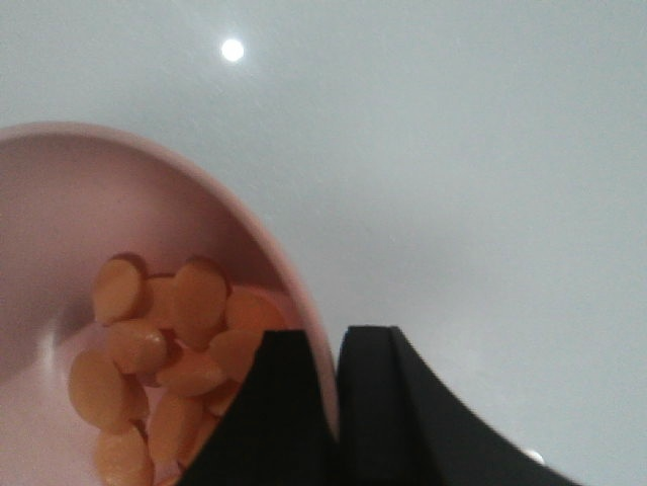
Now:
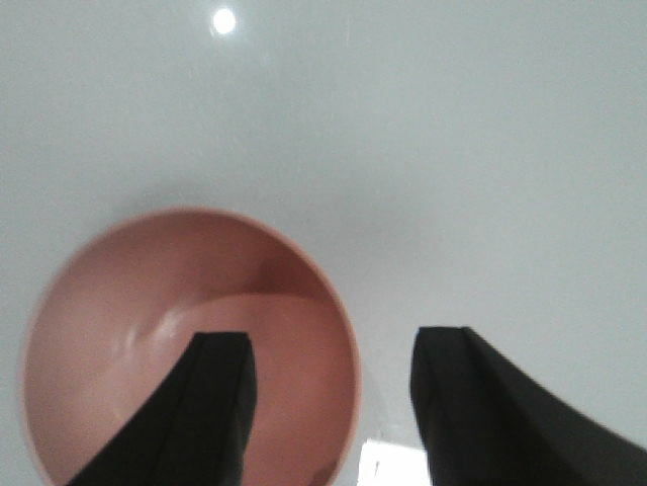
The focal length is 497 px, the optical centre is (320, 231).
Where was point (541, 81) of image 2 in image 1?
[630, 25]
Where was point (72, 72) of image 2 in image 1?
[95, 99]
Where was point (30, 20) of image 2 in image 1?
[44, 50]
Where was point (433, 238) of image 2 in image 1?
[528, 227]
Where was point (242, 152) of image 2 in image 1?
[291, 159]
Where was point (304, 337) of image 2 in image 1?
hidden
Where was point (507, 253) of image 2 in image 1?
[623, 233]
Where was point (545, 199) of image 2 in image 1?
out of view
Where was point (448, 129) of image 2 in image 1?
[527, 96]
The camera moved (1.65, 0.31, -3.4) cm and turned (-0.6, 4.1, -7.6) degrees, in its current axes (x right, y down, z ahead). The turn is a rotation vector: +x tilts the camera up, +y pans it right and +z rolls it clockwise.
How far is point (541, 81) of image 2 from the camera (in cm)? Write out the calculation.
In image 1: (630, 25)
Lens distortion: small
With the camera's turn undone = (630, 25) rotated by (0.6, -4.1, 7.6) degrees = (607, 67)
Shift in x = 607 - 541 = 66 px
Pixels from centre = 607 - 320 = 287 px
Depth = (focal length * move right - pixels from centre * move ahead) / shift = (497 * 1.65 - 287 * (-3.4)) / 66 = (820.05 - (-975.8)) / 66 = 1795.85 / 66 = 27.2 cm
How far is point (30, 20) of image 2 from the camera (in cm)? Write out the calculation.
In image 1: (44, 50)
Lens distortion: small
With the camera's turn undone = (44, 50) rotated by (0.6, -4.1, 7.6) degrees = (23, -3)
Shift in y = -3 - 20 = -23 px
Pixels from centre = -3 - 231 = -234 px
Depth = (focal length * move down - pixels from centre * move ahead) / shift = (497 * 0.31 - (-234) * (-3.4)) / (-23) = (154.07 - 795.6) / (-23) = -641.53 / (-23) = 27.9 cm
